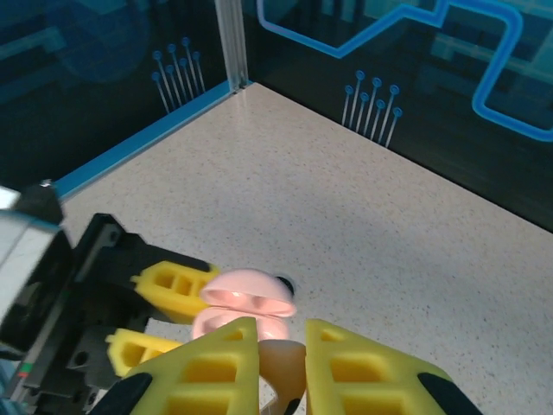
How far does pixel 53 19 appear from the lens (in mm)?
534

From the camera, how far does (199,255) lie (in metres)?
0.555

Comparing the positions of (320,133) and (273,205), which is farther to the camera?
(320,133)

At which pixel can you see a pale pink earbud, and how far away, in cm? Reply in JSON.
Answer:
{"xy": [285, 367], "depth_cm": 8.9}

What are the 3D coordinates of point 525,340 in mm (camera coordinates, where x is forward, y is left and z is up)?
(461, -342, -178)

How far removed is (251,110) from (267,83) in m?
0.109

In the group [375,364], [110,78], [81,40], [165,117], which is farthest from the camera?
[165,117]

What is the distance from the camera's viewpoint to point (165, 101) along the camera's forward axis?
777 millimetres

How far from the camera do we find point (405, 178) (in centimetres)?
64.7

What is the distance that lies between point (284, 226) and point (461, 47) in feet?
1.264

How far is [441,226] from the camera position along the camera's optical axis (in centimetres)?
57.8

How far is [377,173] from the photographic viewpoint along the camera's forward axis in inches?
25.85

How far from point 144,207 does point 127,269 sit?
472mm

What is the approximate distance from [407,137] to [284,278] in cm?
37.2

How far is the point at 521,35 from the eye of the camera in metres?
0.440

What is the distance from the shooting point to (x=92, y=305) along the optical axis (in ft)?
0.563

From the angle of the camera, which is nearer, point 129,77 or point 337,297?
point 337,297

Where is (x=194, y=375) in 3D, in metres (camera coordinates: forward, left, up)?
(0.072, 0.018, -0.035)

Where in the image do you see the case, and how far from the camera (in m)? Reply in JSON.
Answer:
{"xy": [246, 303], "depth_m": 0.165}
